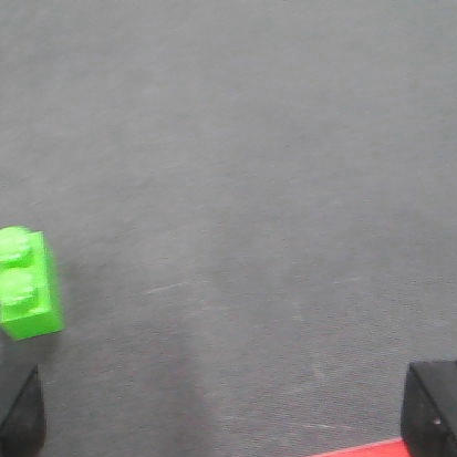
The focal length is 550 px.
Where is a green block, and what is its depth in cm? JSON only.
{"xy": [24, 281], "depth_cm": 34.7}
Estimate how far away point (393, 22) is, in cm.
56.1
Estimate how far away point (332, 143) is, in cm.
48.0
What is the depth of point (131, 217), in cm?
43.8
